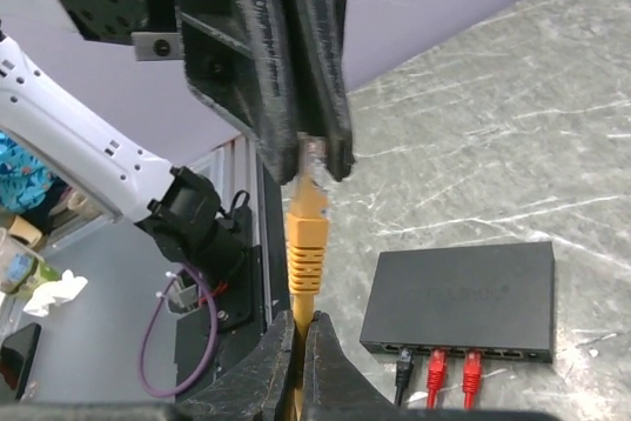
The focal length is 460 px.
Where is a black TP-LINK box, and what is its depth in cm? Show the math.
Location: (480, 296)
Endpoints: (368, 302), (554, 302)
Span in pixels = 554 - 368 = 186 px
True span ~ 16.0 cm
Distance = focal length * true span / span in pixels = 460 * 16.0 / 186 = 39.6 cm
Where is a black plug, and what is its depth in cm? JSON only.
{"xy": [403, 369], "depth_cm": 39.7}
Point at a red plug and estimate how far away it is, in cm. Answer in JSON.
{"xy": [471, 367], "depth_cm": 36.8}
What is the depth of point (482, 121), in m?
0.542
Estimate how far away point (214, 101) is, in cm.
15.5
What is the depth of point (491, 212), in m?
0.464
